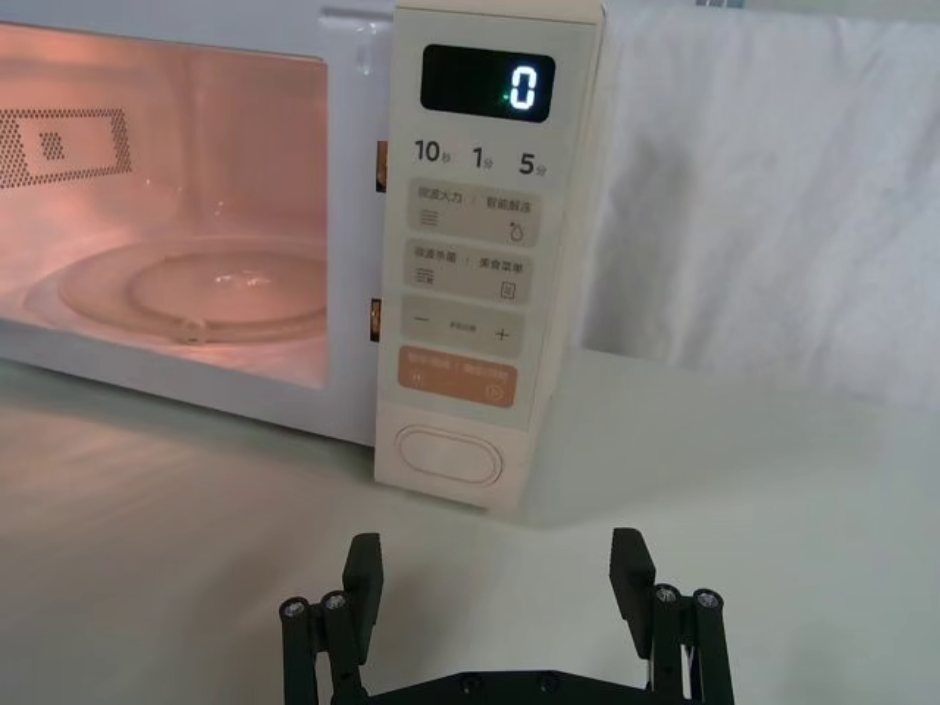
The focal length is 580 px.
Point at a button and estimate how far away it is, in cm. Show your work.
Location: (450, 453)
Endpoints: (395, 442), (502, 468)
Size in pixels = √((502 − 395)² + (468 − 442)²) = 110 px
Real size ≈ 5.8 cm
Distance from the camera = focal length × real size / size in pixels = 580 × 5.8 / 110 = 30.6 cm
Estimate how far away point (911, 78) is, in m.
0.489
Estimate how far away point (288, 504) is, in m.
0.318
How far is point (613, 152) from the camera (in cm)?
56.6
